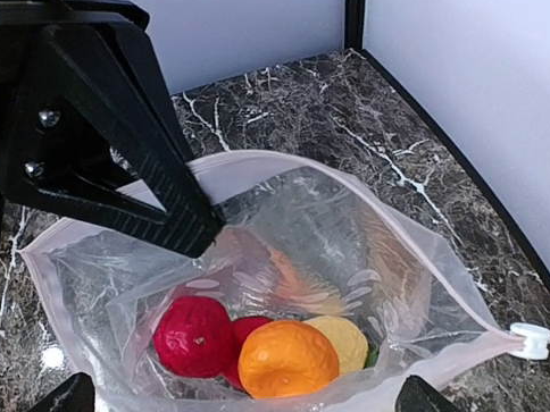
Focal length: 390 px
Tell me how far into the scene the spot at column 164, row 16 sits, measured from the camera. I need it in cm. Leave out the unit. 59.5
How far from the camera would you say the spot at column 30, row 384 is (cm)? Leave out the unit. 37.0
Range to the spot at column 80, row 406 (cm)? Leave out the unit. 8.1
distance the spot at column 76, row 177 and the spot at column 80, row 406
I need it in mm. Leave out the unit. 79
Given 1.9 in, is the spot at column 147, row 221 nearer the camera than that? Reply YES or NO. NO
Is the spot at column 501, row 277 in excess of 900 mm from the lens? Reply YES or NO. NO
